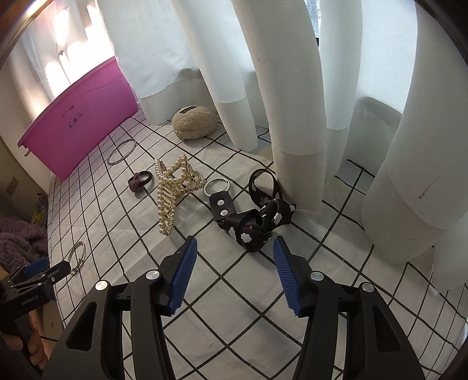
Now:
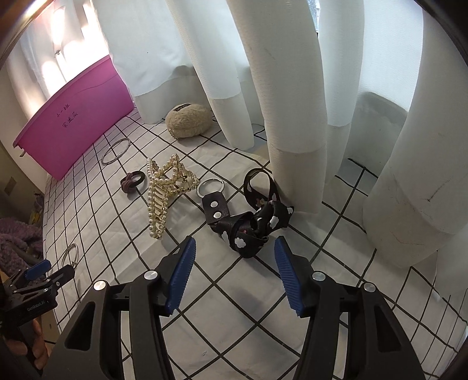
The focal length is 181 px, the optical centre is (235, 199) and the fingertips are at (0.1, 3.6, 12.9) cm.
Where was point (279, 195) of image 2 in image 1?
[282, 194]
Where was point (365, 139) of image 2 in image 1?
[364, 141]
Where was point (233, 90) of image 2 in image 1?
[238, 94]
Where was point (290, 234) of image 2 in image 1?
[292, 230]
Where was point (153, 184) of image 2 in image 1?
[162, 183]
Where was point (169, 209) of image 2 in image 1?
[177, 207]
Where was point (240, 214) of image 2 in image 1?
[246, 211]
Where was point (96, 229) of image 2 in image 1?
[104, 227]
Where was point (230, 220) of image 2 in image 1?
[237, 217]
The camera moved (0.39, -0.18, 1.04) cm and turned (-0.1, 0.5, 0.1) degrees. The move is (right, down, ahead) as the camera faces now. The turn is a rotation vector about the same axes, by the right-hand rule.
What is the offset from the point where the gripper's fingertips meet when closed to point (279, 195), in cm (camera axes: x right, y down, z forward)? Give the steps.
Same point in image 1: (282, 194)
Lens distortion: small
Without the rotation = (282, 194) rotated by (0.1, -0.5, -0.1) degrees = (280, 194)
Disparity in x = 280 - 279 = 1 px, too small to triangulate
Depth: about 15.0 cm
Right of the camera = (x - centre x) * depth / focal length = (279 - 235) * 15.0 / 181 = 3.6 cm
Down from the camera = (y - centre y) * depth / focal length = (195 - 199) * 15.0 / 181 = -0.3 cm
From the fingertips = (right, down, depth) - fingertips = (3.6, -0.3, 15.0) - (0.1, 3.6, 12.9) = (3.5, -3.9, 2.1) cm
Between the fingers? no
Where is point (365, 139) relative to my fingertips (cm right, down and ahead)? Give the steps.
Same point in image 1: (364, 141)
Lens distortion: too large to triangulate
Depth: about 14.9 cm
Right of the camera: about 13.8 cm
Down from the camera: about -6.4 cm
From the fingertips = (right, down, depth) - fingertips = (13.8, -6.4, 14.9) - (0.1, 3.6, 12.9) = (13.7, -10.0, 2.0) cm
Between the fingers? no
